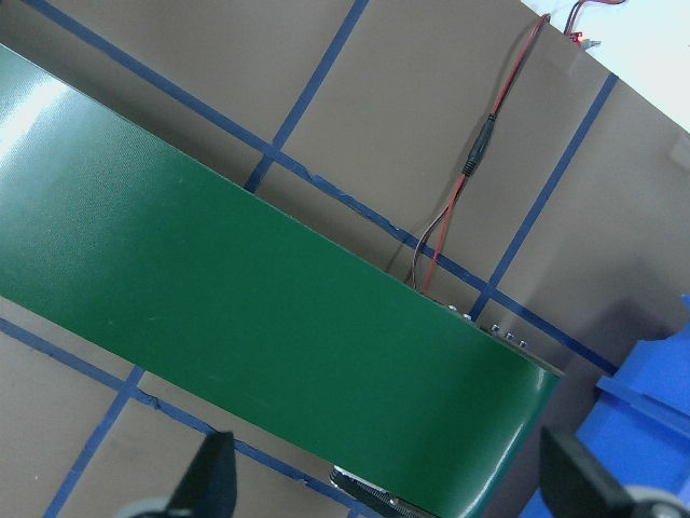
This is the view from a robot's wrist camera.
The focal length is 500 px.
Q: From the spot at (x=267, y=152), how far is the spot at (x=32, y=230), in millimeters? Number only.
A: 187
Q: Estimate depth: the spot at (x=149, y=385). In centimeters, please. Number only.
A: 43.3
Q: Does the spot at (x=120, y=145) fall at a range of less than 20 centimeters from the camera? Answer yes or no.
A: no
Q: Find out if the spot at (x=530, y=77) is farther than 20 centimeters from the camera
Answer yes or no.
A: yes
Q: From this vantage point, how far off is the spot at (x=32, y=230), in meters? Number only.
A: 0.341
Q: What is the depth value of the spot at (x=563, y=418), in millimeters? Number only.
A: 498
